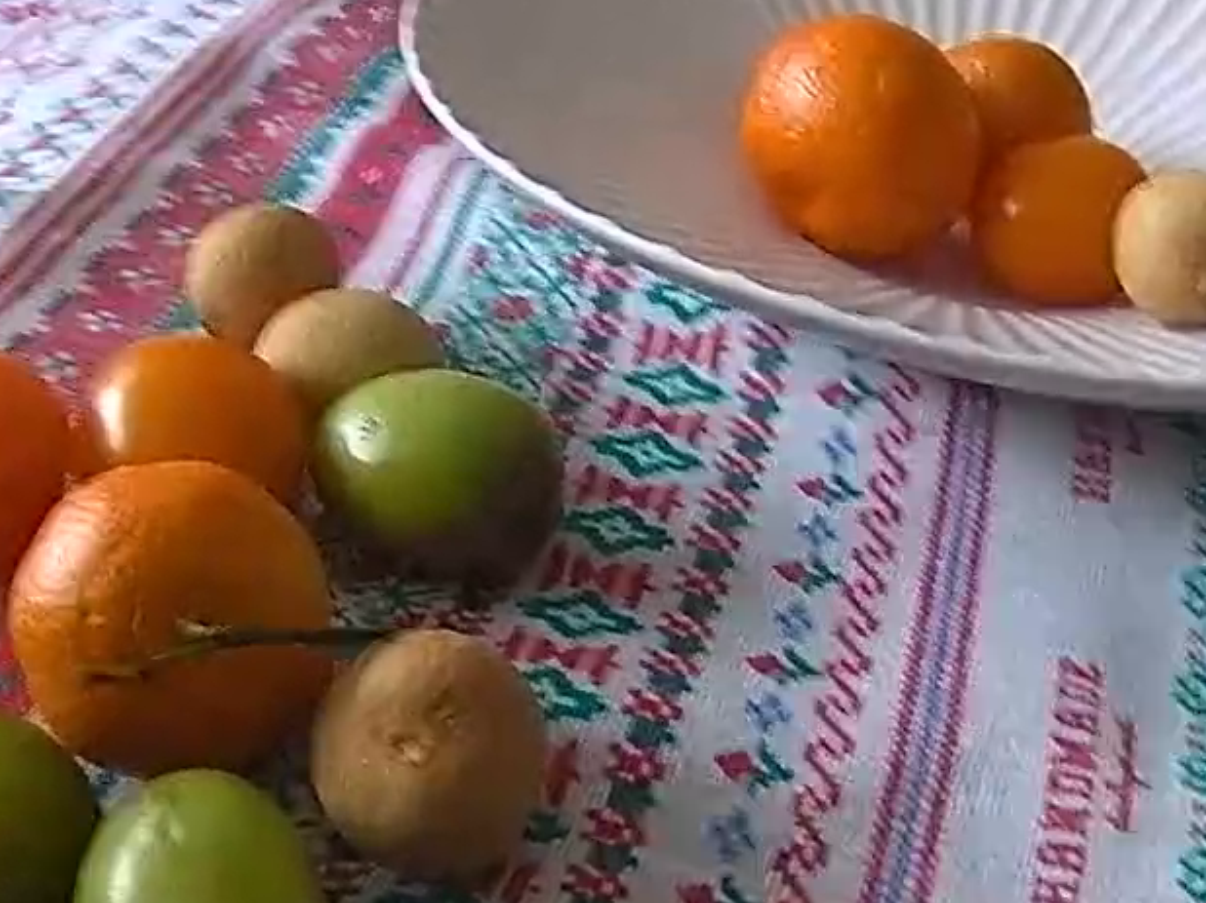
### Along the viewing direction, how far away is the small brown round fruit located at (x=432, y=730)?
Approximately 154 mm.

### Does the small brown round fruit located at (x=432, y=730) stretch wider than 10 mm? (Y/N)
Y.

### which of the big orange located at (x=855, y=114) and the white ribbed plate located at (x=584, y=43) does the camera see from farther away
The white ribbed plate.

